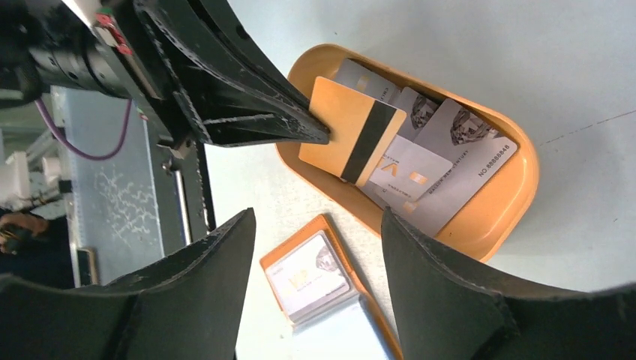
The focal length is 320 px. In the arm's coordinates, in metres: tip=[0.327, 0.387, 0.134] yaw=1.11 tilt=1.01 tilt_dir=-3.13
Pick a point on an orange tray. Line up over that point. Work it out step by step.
Orange tray: at (475, 232)
Going straight down, the gripper lands at: (405, 199)
Error right in the picture ≈ 0.048 m
Error up in the picture ≈ -0.020 m
Picture right, in the arm's axes = (cos(yaw), sin(yaw)) = (cos(1.11), sin(1.11)) = (0.445, 0.896)
Picture up, in the arm's axes = (-sin(yaw), cos(yaw)) = (-0.896, 0.445)
Move = error right × picture right + error up × picture up = 0.048 × (0.445, 0.896) + (-0.020) × (-0.896, 0.445) = (0.039, 0.034) m
Target = tip + move = (0.327, 0.387) + (0.039, 0.034) = (0.366, 0.421) m
Length of the move = √(0.039² + 0.034²) = 0.052 m
Lined up before moving (within 0.02 m)? 0.052 ≥ 0.02, so no
